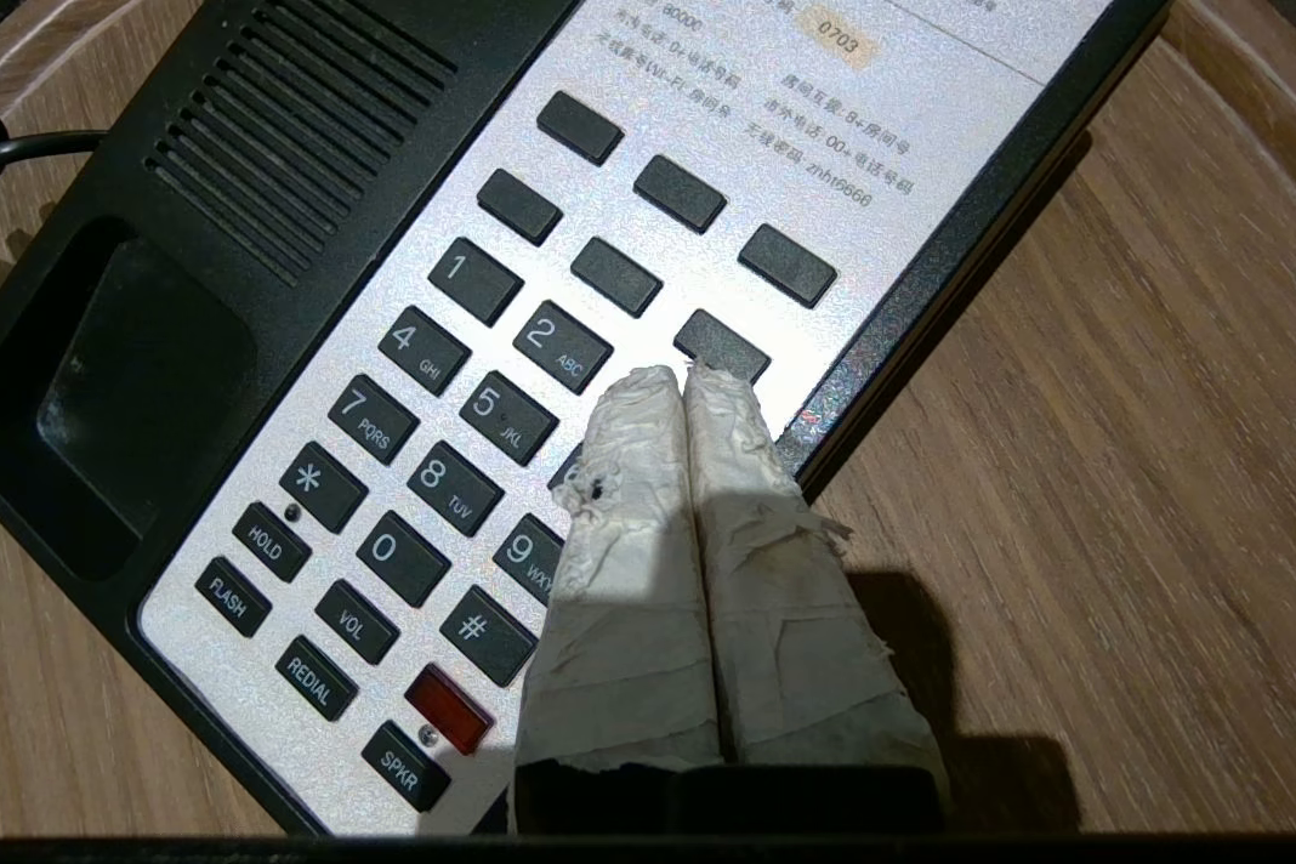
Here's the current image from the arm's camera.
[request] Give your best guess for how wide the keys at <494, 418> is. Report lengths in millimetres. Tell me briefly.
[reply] The keys at <494, 418> measures 10 mm across.
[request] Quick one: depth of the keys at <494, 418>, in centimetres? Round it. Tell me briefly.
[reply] The range from the camera to the keys at <494, 418> is 14 cm.
